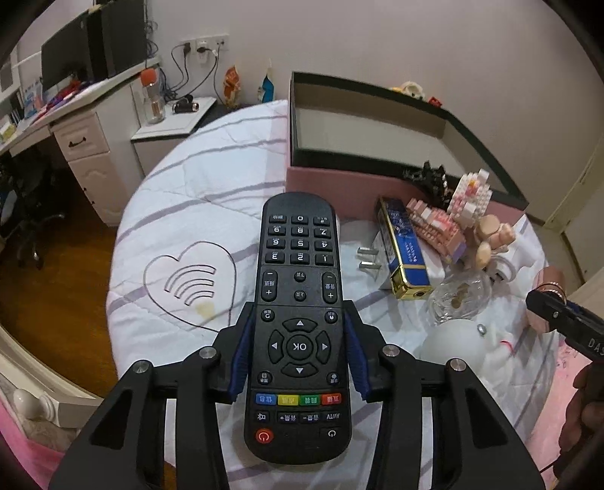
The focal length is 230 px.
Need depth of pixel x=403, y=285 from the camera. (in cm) 12.1 centimetres
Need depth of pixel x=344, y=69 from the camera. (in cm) 85.3 centimetres
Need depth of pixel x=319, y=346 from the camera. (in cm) 9.8 centimetres
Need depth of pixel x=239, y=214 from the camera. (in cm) 17.4 centimetres
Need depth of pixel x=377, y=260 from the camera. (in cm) 16.0 centimetres
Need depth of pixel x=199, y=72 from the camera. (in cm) 81.9 centimetres
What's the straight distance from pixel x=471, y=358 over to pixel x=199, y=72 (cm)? 130.0 centimetres
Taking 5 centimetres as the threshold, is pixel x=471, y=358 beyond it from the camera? Yes
